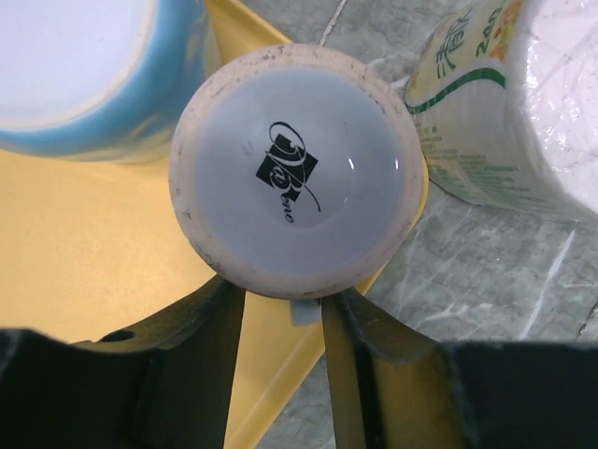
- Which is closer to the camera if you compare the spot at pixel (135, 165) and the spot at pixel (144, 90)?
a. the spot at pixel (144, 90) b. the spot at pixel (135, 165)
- a
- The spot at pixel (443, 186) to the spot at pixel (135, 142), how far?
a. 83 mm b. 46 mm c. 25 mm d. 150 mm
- d
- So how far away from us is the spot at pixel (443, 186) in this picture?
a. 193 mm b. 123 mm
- a
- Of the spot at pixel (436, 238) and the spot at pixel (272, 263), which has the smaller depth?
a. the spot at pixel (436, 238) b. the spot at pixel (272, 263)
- b
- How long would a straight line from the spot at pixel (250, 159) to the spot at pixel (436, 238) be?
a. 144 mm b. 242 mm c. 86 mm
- a
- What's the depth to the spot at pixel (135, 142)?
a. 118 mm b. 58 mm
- a
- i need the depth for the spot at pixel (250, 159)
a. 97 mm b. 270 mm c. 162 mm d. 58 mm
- a
